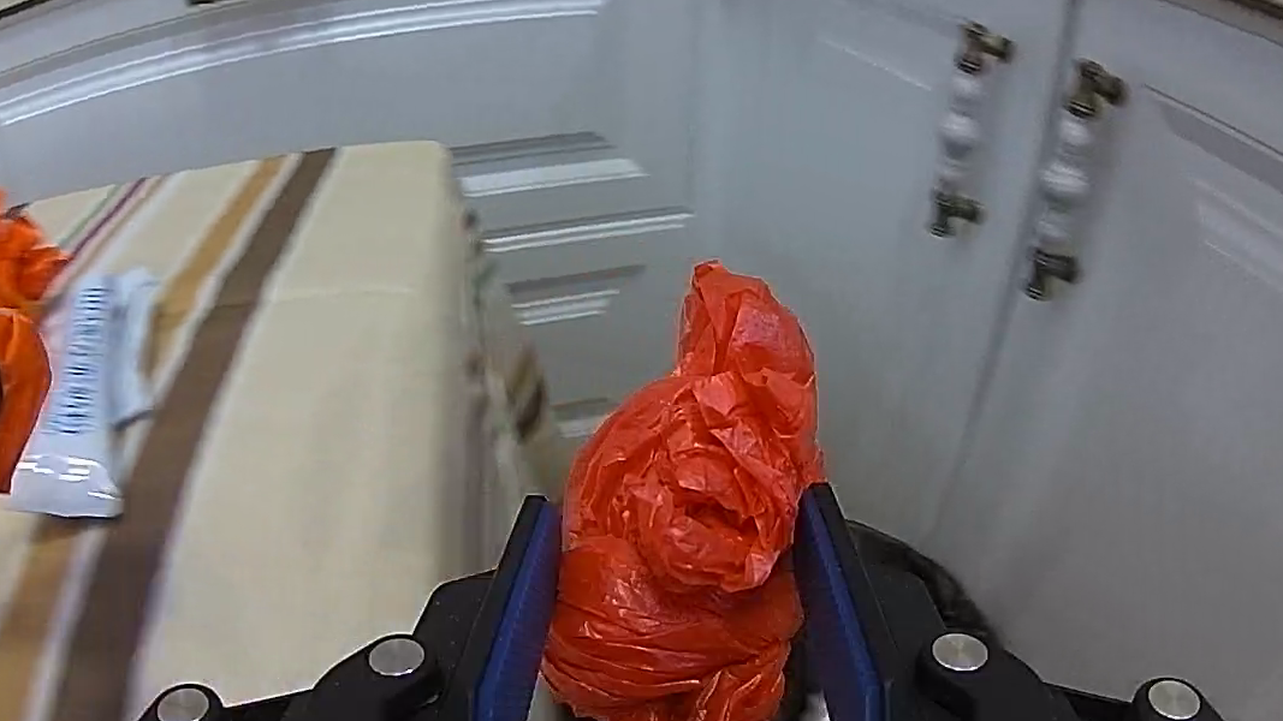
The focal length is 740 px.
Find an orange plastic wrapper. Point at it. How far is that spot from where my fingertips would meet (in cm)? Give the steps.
Where the fingertips would meet: at (680, 535), depth ≈ 12.9 cm
Orange plastic wrapper: at (675, 624), depth ≈ 10.4 cm
Ahead = object depth − fingertip depth = 10.4 − 12.9 = -2.5 cm
Right of the fingertips ≈ -0.1 cm
Down from the fingertips ≈ 0.7 cm
Total distance = √(ahead² + right² + down²) = √((-2.5)² + (-0.1)² + 0.7²) = 2.6 cm
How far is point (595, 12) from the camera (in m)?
0.60
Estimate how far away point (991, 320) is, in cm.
39.1
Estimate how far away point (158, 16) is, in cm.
46.0
